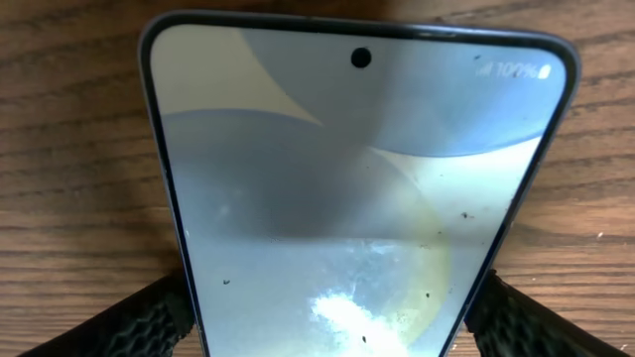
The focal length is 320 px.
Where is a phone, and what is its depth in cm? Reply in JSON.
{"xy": [353, 133], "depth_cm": 6.4}
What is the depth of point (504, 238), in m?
0.078
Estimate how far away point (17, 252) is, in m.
0.089
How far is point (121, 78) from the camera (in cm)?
6.4
